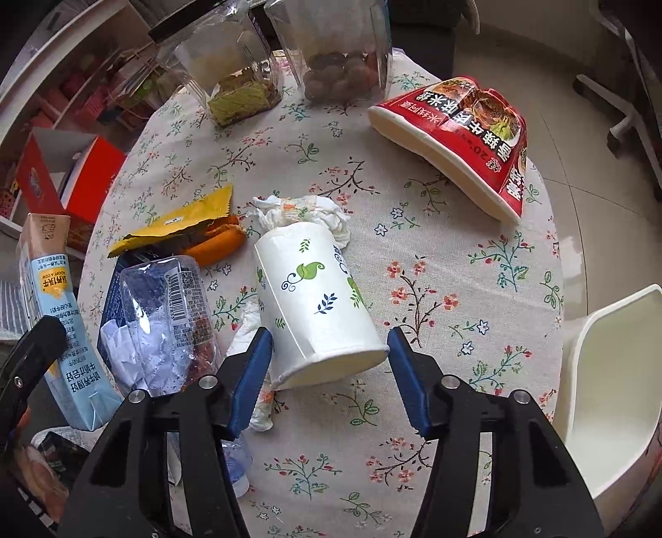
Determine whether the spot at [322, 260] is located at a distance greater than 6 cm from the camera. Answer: yes
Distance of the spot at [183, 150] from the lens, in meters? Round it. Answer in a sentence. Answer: In camera coordinates, the spot at [183, 150] has a depth of 0.26 m.
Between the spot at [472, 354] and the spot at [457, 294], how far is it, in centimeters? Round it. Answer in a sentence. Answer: In the real scene, the spot at [457, 294] and the spot at [472, 354] are separated by 4 cm, point to point.
